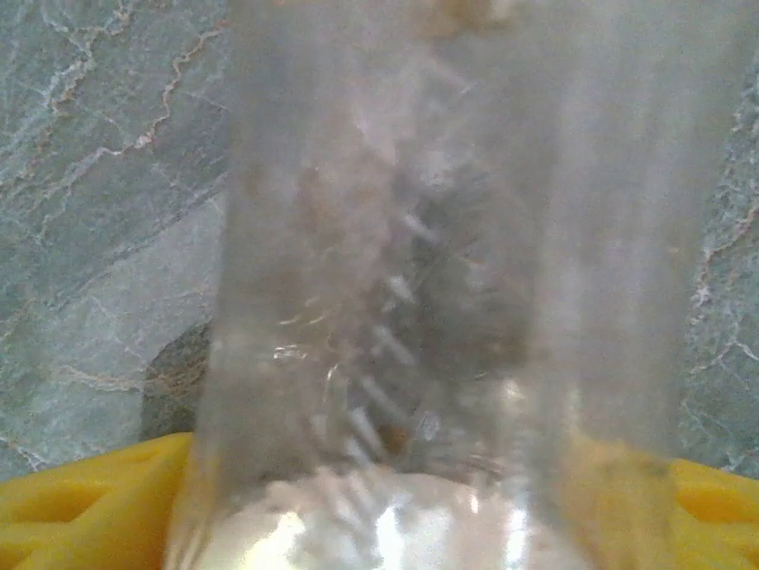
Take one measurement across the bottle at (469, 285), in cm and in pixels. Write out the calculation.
True span ≈ 9.3 cm
Edge pixels: (224, 256), (684, 311)
Span in pixels = √((684 - 224)² + (311 - 256)²) = 463 px
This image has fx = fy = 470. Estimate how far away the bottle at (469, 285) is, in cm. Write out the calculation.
Depth = focal length × true span / span in pixels = 470 × 9.3 / 463 = 9.4 cm
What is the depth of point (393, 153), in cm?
8.8
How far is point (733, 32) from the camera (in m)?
0.086
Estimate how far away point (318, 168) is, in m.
0.088
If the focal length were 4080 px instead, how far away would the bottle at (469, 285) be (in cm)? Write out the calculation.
Depth = focal length × true span / span in pixels = 4080 × 9.3 / 463 = 82.0 cm
